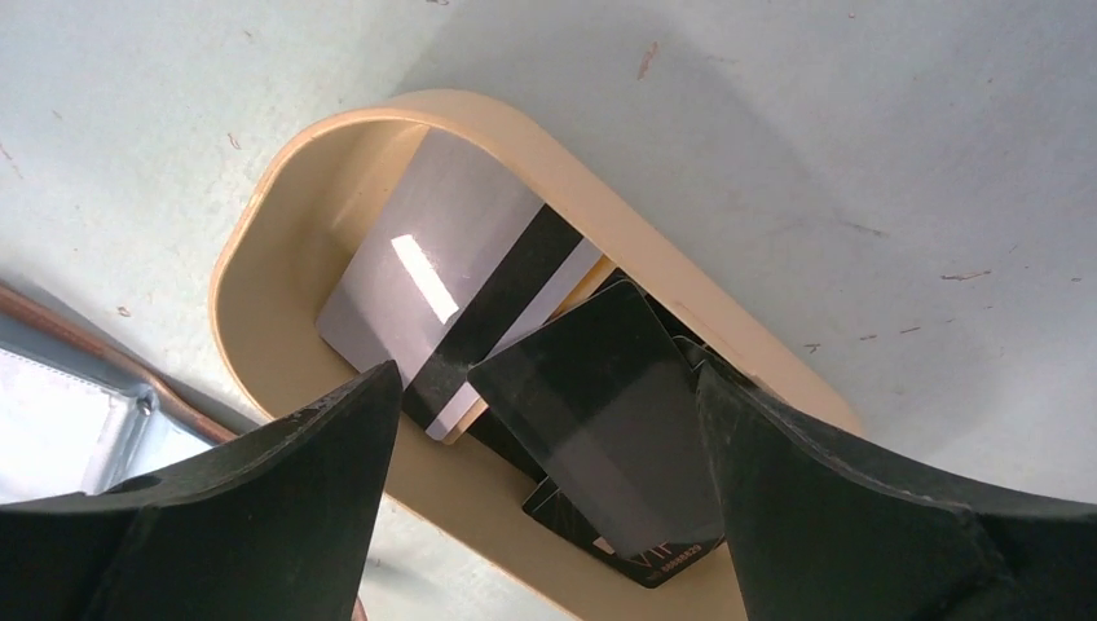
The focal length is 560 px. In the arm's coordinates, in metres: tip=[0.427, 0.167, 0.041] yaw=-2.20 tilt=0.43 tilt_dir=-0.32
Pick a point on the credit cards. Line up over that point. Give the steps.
Credit cards: pixel (514, 331)
Where the gripper would land: (548, 369)
Gap right in the picture: about -0.010 m
Gap up in the picture: about 0.009 m
Picture right, in the arm's axes = (cos(yaw), sin(yaw)) = (cos(-2.20), sin(-2.20)) = (-0.589, -0.808)
Picture up, in the arm's axes = (-sin(yaw), cos(yaw)) = (0.808, -0.589)
Move = gap right * picture right + gap up * picture up = -0.010 * (-0.589, -0.808) + 0.009 * (0.808, -0.589) = (0.013, 0.003) m
Goal = tip + move = (0.427, 0.167) + (0.013, 0.003) = (0.440, 0.170) m
Length of the move = sqrt(0.013^2 + 0.003^2) = 0.013 m
Lined up to begin with (within 0.02 m)? 0.013 < 0.02, so yes
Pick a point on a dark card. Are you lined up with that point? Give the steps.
Dark card: pixel (602, 427)
Where the gripper would land: (548, 369)
Gap right in the picture: about 0.015 m
Gap up in the picture: about -0.019 m
Picture right, in the arm's axes = (cos(yaw), sin(yaw)) = (cos(-2.20), sin(-2.20)) = (-0.589, -0.808)
Picture up, in the arm's axes = (-sin(yaw), cos(yaw)) = (0.808, -0.589)
Move = gap right * picture right + gap up * picture up = 0.015 * (-0.589, -0.808) + (-0.019) * (0.808, -0.589) = (-0.024, -0.001) m
Goal = tip + move = (0.427, 0.167) + (-0.024, -0.001) = (0.403, 0.166) m
Length of the move = sqrt((-0.024)^2 + (-0.001)^2) = 0.024 m
Lined up (within 0.02 m)? 0.024 >= 0.02, so no
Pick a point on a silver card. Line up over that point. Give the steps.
Silver card: pixel (414, 259)
Where the gripper would land: (548, 369)
Gap right in the picture: about -0.038 m
Gap up in the picture: about 0.027 m
Picture right, in the arm's axes = (cos(yaw), sin(yaw)) = (cos(-2.20), sin(-2.20)) = (-0.589, -0.808)
Picture up, in the arm's axes = (-sin(yaw), cos(yaw)) = (0.808, -0.589)
Move = gap right * picture right + gap up * picture up = -0.038 * (-0.589, -0.808) + 0.027 * (0.808, -0.589) = (0.044, 0.015) m
Goal = tip + move = (0.427, 0.167) + (0.044, 0.015) = (0.471, 0.182) m
Length of the move = sqrt(0.044^2 + 0.015^2) = 0.046 m
Lined up to begin with (within 0.02 m)? 0.046 >= 0.02, so no
